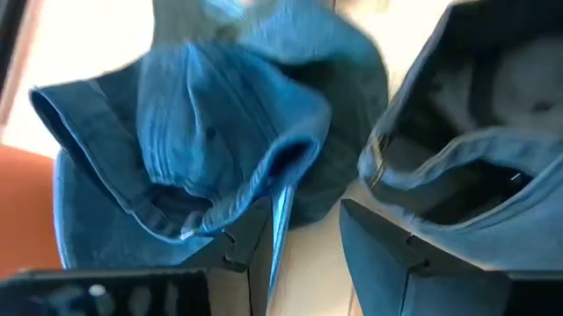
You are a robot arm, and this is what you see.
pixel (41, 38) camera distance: 13.8in
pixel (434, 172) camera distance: 5.5in
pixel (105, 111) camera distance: 7.6in
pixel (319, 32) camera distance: 6.8in
